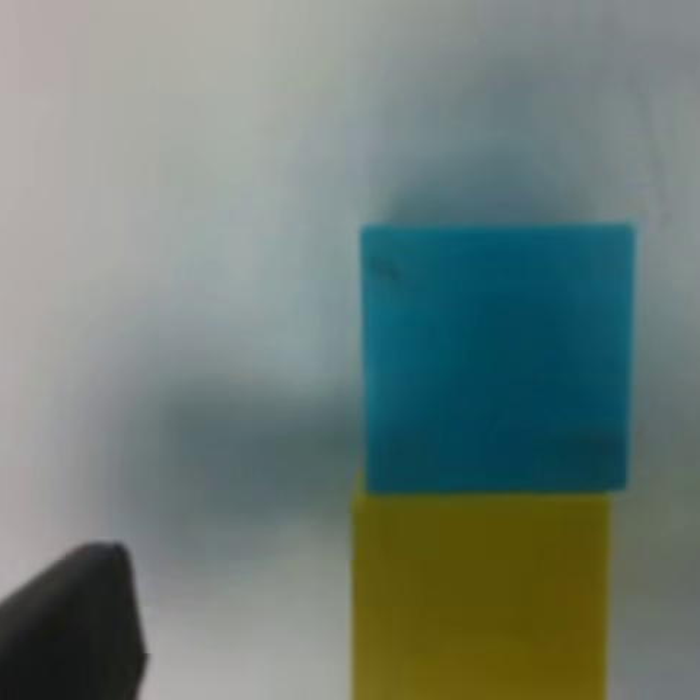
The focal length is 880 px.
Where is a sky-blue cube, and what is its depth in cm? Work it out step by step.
Pixel: (499, 328)
Edges: (498, 228), (498, 490)
Size in pixels = 490 − 228 = 262 px
True size ≈ 3.8 cm
Depth = focal length × true size / size in pixels = 880 × 3.8 / 262 = 12.8 cm
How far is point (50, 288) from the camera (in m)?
0.17
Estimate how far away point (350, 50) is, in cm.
16.1
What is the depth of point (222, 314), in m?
0.17
